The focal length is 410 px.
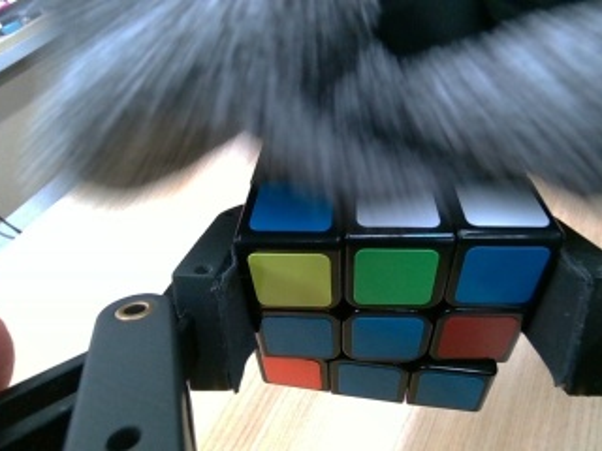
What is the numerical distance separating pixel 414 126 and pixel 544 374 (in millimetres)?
144

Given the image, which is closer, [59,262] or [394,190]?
[394,190]

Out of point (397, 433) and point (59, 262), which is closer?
point (397, 433)

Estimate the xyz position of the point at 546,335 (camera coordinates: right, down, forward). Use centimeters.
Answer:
(5.0, 2.3, 7.9)

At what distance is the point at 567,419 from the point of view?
152 mm

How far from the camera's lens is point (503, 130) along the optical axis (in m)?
0.08

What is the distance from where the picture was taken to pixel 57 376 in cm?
7.1

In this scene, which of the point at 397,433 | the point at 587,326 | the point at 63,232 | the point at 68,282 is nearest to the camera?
the point at 587,326

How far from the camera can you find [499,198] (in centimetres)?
8.0

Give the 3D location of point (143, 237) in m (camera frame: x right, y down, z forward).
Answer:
(-0.138, 0.011, 0.376)

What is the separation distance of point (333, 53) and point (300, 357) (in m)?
0.07

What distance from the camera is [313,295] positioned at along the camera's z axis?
0.277 feet

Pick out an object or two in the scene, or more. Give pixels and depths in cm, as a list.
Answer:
- colour-tile puzzle cube (392, 301): 8.3 cm
- cloth (394, 104): 8.3 cm

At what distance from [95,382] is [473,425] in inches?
6.32

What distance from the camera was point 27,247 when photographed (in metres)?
0.46

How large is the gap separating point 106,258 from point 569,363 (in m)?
0.38

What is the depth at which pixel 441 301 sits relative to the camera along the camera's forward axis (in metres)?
0.08

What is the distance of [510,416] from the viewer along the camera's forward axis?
162mm
